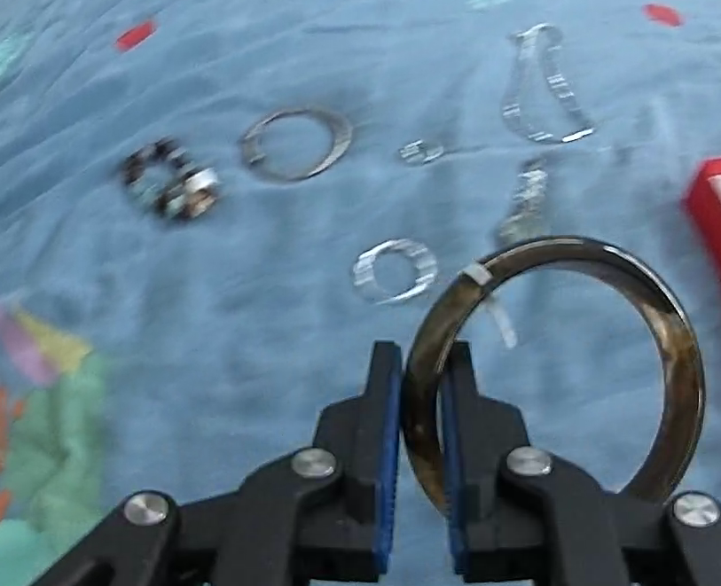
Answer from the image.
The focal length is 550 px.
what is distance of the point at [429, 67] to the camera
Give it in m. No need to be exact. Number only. 0.40
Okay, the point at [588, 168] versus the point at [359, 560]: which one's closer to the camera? point at [359, 560]
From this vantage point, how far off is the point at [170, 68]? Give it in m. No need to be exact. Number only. 0.41
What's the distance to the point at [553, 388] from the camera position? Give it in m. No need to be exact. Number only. 0.26
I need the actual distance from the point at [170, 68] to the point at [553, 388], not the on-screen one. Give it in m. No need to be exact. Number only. 0.38
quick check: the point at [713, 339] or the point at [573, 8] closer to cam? point at [713, 339]
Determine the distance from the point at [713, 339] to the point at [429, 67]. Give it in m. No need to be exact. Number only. 0.29
